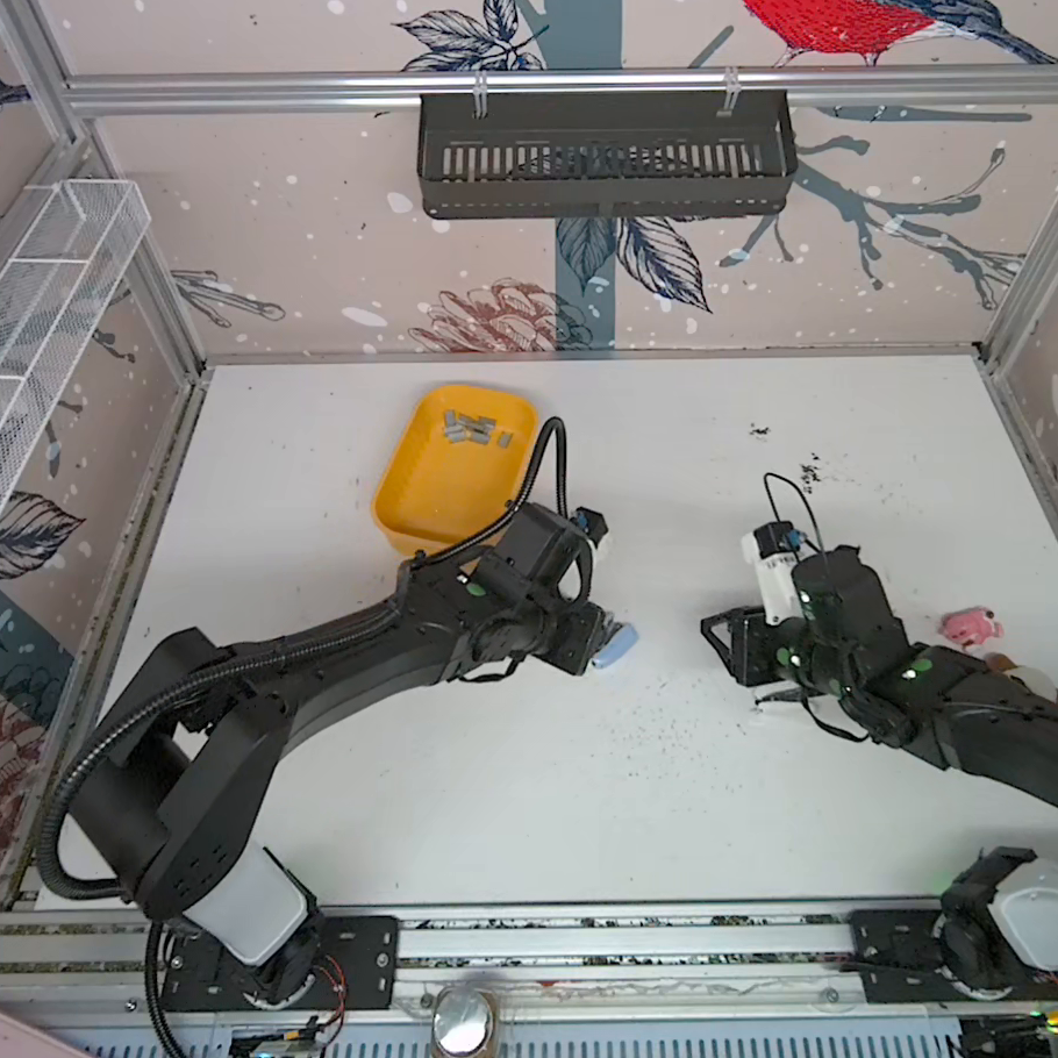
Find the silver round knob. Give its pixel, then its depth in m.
(460, 1010), 0.633 m
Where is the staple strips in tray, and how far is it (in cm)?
(457, 427), 114.7 cm
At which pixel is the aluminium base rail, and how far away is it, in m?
(826, 991), 0.735 m
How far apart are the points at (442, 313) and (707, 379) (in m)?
0.398
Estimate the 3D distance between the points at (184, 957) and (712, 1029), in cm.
46.6
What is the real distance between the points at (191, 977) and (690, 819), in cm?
47.1
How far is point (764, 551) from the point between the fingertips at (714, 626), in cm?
12.5
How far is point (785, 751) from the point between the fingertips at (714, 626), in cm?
14.8
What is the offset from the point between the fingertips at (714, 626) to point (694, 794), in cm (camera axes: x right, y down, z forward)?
-2.5, 16.3, -2.7
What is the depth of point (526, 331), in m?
1.255
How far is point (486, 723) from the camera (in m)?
0.896
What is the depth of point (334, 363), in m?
1.271
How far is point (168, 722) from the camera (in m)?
0.504
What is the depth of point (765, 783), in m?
0.855
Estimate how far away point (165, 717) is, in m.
0.498
